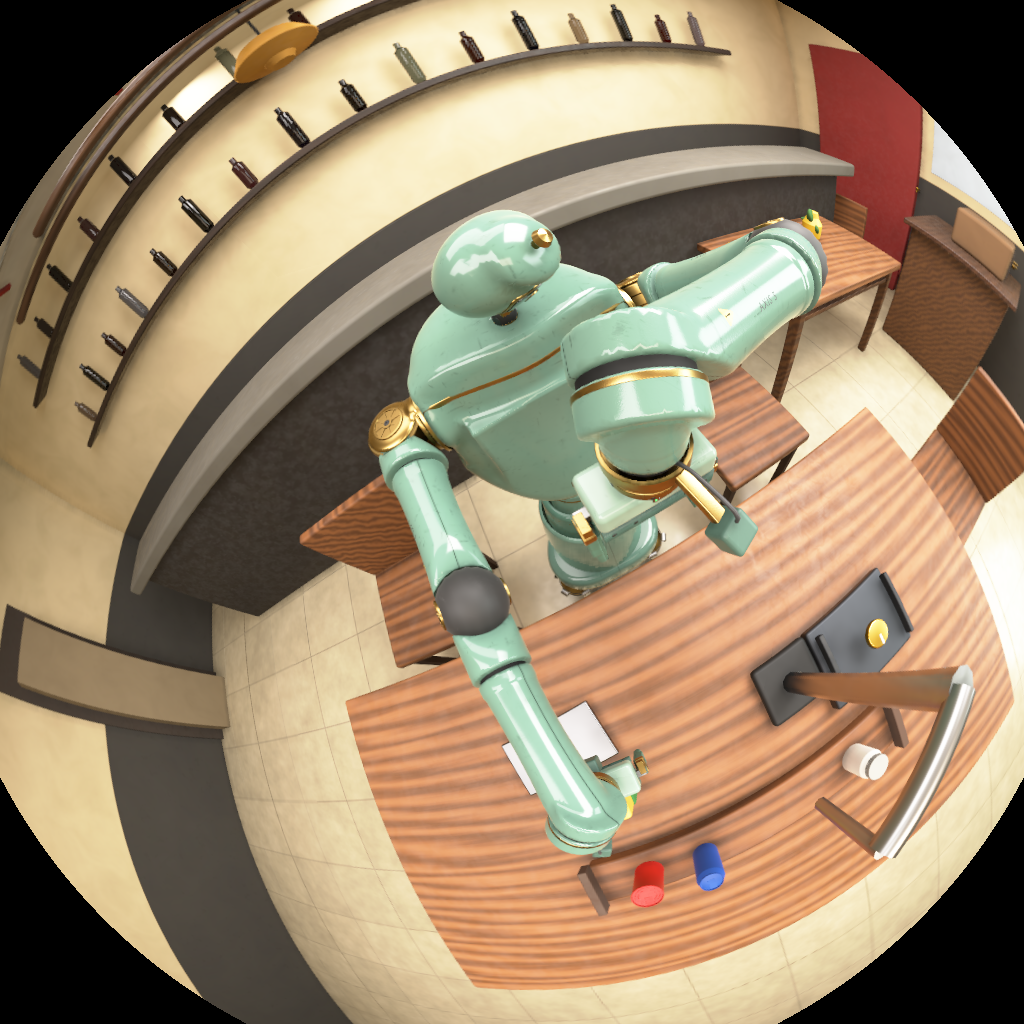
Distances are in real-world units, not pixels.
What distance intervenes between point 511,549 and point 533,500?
28.2 centimetres

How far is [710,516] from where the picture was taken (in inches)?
7.72

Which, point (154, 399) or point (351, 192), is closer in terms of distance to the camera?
point (351, 192)

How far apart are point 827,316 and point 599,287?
2.69 metres

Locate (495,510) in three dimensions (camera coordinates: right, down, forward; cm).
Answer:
(-8.9, -0.8, 187.1)

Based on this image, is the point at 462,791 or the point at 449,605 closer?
the point at 449,605

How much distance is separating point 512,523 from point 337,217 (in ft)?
6.61

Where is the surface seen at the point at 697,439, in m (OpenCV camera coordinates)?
(0.142, -0.056, 0.237)

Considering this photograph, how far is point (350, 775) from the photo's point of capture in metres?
1.50

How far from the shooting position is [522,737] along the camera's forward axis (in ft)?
1.02

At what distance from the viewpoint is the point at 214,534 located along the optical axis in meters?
1.49

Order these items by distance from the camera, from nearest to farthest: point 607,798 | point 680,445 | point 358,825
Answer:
point 680,445 < point 607,798 < point 358,825

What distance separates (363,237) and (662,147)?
2129 mm

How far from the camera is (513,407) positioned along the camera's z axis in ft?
1.67

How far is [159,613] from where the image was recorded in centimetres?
205.9

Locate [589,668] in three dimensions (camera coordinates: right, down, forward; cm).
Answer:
(16.5, 33.4, 67.8)

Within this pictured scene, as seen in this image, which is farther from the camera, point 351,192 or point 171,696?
point 171,696

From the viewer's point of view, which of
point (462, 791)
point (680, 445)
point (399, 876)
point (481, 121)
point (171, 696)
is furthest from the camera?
point (171, 696)

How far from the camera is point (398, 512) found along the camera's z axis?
1149 mm

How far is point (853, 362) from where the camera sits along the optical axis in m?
1.33

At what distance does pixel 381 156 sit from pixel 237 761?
455.4 centimetres

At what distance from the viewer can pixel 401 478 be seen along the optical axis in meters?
0.49

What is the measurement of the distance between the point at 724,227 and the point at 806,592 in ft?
5.68
